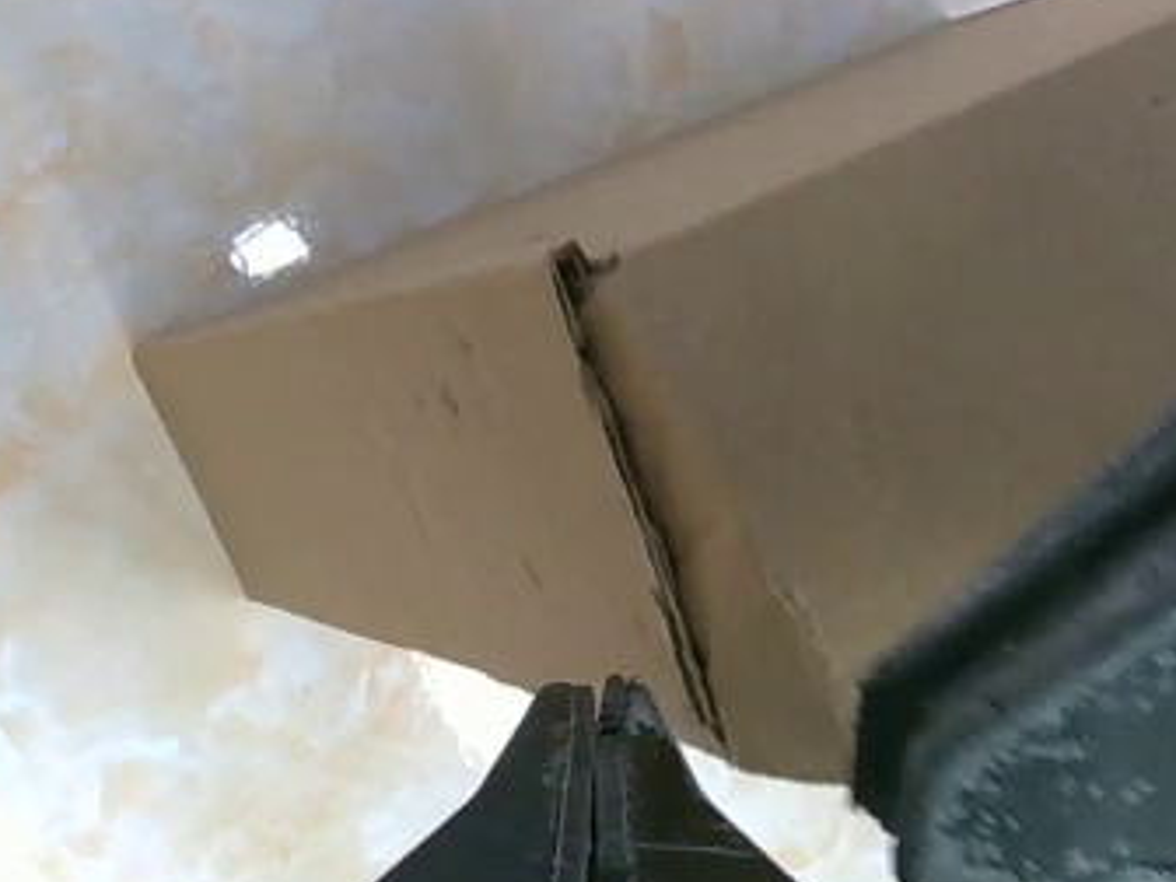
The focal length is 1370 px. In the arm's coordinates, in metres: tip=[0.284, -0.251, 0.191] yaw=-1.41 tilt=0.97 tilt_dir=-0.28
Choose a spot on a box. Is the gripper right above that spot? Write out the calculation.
Box: at (691, 418)
Where the gripper would land: (597, 717)
Offset right in the picture ≈ 0.002 m
Offset up in the picture ≈ 0.031 m
Picture right, in the arm's axes = (cos(yaw), sin(yaw)) = (cos(-1.41), sin(-1.41)) = (0.160, -0.987)
Picture up, in the arm's axes = (-sin(yaw), cos(yaw)) = (0.987, 0.160)
Move = offset right × picture right + offset up × picture up = 0.002 × (0.160, -0.987) + 0.031 × (0.987, 0.160) = (0.031, 0.003) m
New position = tip + move = (0.284, -0.251) + (0.031, 0.003) = (0.315, -0.248) m
Length of the move = √(0.031² + 0.003²) = 0.031 m
Lined up (within 0.02 m)? 0.031 ≥ 0.02, so no
